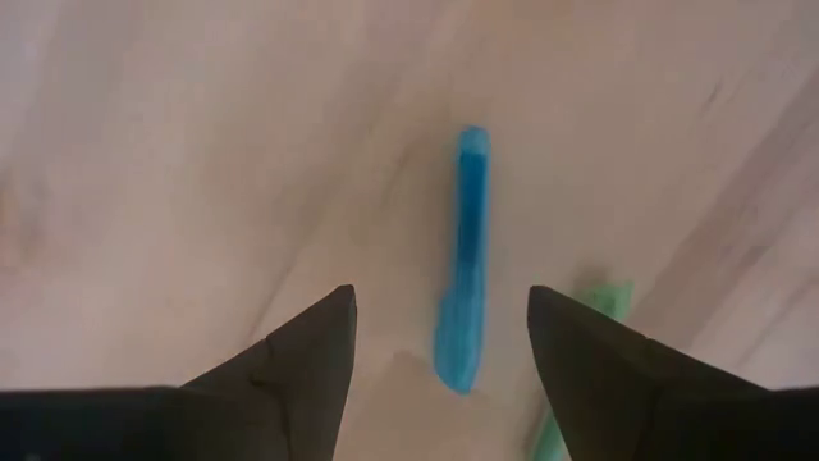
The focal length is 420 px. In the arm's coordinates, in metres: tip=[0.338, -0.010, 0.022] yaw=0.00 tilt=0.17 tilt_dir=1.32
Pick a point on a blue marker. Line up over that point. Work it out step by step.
Blue marker: pixel (463, 274)
Where the gripper would land: (432, 267)
Error right in the picture ≈ 0.010 m
Error up in the picture ≈ -0.002 m
Picture right, in the arm's axes = (cos(yaw), sin(yaw)) = (cos(0.00), sin(0.00)) = (1.000, 0.000)
Picture up, in the arm's axes = (-sin(yaw), cos(yaw)) = (0.000, 1.000)
Move = error right × picture right + error up × picture up = 0.010 × (1.000, 0.000) + (-0.002) × (0.000, 1.000) = (0.010, -0.002) m
Target = tip + move = (0.338, -0.010) + (0.010, -0.002) = (0.348, -0.012) m
Distance to move = √(0.010² + (-0.002)²) = 0.010 m
Lined up already (within 0.02 m)? 0.010 < 0.02, so yes
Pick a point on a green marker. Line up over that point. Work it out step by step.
Green marker: pixel (614, 300)
Where the gripper would land: (432, 267)
Error right in the picture ≈ 0.067 m
Error up in the picture ≈ -0.014 m
Picture right, in the arm's axes = (cos(yaw), sin(yaw)) = (cos(0.00), sin(0.00)) = (1.000, 0.000)
Picture up, in the arm's axes = (-sin(yaw), cos(yaw)) = (0.000, 1.000)
Move = error right × picture right + error up × picture up = 0.067 × (1.000, 0.000) + (-0.014) × (0.000, 1.000) = (0.067, -0.014) m
Target = tip + move = (0.338, -0.010) + (0.067, -0.014) = (0.405, -0.024) m
Distance to move = √(0.067² + (-0.014)²) = 0.068 m
Lined up already (within 0.02 m)? 0.068 ≥ 0.02, so no
